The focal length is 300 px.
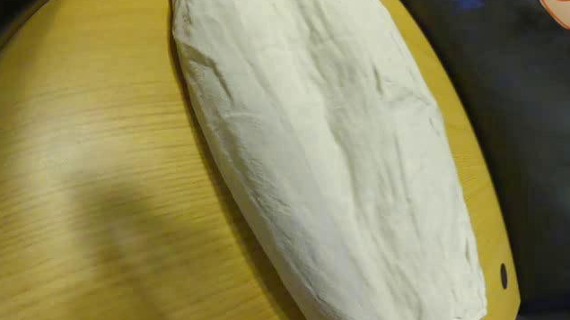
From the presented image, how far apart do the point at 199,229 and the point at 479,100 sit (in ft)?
2.352

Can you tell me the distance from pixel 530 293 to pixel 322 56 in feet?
2.597

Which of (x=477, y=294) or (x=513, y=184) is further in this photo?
(x=513, y=184)

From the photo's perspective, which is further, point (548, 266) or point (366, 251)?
point (548, 266)

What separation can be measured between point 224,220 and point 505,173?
67.5cm

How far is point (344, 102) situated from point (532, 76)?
607mm

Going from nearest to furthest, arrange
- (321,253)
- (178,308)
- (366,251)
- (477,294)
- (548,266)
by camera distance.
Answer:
1. (178,308)
2. (321,253)
3. (366,251)
4. (477,294)
5. (548,266)

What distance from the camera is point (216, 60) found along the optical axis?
134 millimetres

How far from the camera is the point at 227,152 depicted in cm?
12.7

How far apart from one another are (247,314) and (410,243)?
125mm

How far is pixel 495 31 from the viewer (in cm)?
52.0

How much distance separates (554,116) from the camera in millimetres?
428

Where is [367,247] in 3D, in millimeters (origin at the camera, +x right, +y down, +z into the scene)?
(50, 61, 164)

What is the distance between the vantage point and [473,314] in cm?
22.4

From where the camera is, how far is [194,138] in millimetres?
134

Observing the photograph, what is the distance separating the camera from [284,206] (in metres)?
0.121

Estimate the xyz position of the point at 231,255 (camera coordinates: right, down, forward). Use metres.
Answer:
(-0.025, 0.045, 0.119)

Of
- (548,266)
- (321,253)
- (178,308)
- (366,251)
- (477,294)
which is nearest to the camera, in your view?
(178,308)

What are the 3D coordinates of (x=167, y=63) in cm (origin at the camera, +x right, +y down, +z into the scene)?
(-6.6, -6.2, 13.9)

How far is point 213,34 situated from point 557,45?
28.12 inches

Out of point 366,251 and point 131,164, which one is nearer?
point 131,164

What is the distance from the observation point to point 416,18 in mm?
697

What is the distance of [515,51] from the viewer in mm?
488
